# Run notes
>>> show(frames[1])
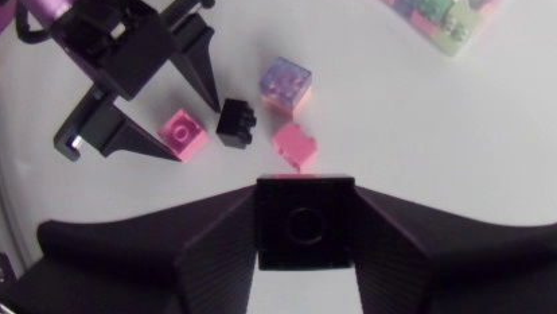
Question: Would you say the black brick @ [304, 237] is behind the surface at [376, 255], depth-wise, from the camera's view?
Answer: yes

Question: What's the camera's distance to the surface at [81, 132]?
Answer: 18.0 cm

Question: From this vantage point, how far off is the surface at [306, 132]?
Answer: 26.4 cm

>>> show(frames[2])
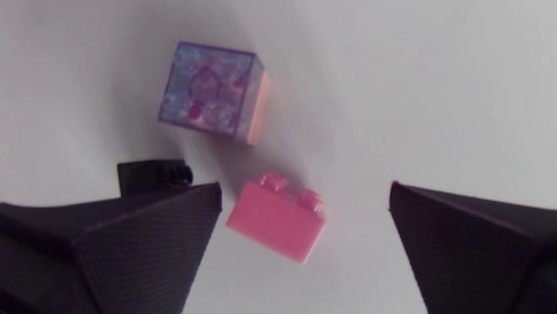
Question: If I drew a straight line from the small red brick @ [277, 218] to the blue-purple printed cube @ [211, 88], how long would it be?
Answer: 5.1 cm

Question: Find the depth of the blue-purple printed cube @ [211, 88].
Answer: 10.4 cm

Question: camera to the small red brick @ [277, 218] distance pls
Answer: 10.8 cm

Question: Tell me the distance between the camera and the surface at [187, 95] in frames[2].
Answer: 10.5 cm

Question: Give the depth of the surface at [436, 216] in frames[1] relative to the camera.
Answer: 6.2 cm

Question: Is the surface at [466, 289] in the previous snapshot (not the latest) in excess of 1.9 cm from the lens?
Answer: yes

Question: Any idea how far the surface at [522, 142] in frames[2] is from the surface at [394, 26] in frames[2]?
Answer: 9.3 cm

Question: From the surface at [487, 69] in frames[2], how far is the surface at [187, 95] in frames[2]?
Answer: 14.3 cm

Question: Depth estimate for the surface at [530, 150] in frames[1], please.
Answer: 23.6 cm

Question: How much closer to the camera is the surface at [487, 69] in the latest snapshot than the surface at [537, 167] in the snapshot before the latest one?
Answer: 10.4 cm

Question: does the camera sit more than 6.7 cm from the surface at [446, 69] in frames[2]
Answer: yes

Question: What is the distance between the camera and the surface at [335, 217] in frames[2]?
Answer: 13.6 cm

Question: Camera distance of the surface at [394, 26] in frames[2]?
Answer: 13.2 cm

